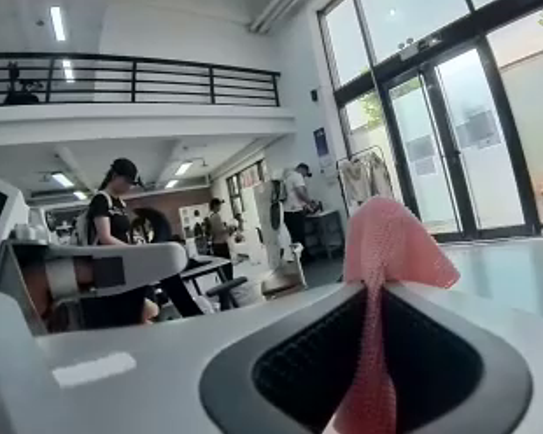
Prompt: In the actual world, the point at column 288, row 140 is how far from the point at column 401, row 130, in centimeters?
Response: 238.2 centimeters

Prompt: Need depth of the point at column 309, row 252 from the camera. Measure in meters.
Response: 4.503 meters

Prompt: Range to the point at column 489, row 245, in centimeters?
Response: 227.5 centimeters

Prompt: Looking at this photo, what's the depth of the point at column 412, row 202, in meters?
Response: 3.162 meters

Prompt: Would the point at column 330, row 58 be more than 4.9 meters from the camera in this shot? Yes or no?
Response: no

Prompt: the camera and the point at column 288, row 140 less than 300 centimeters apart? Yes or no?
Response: no

